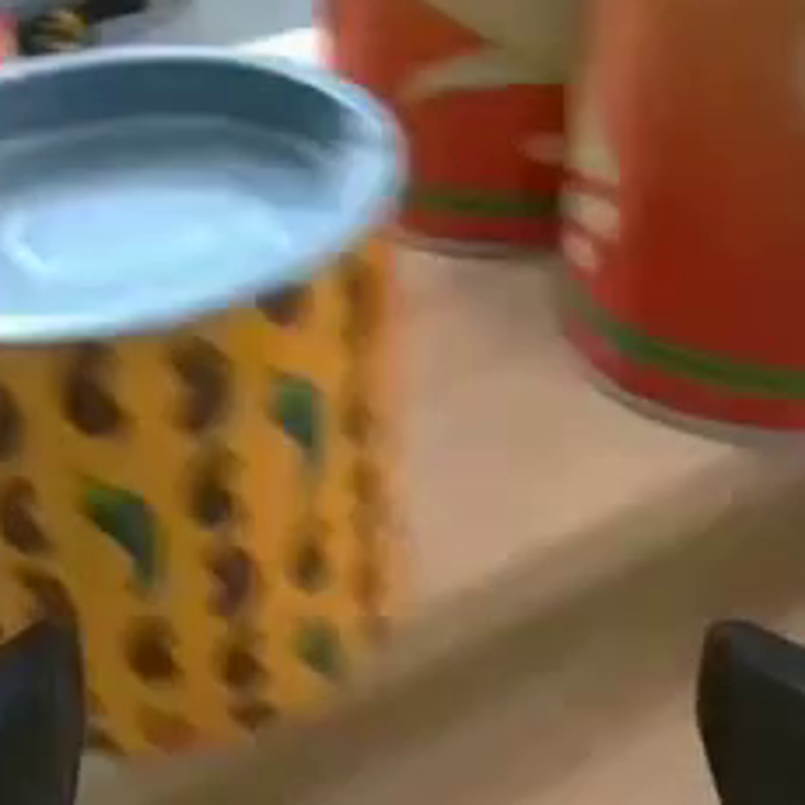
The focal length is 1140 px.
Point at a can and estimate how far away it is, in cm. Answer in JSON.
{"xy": [99, 376], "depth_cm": 9.5}
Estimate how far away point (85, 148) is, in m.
0.133
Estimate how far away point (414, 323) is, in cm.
19.6
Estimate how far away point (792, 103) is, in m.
0.130
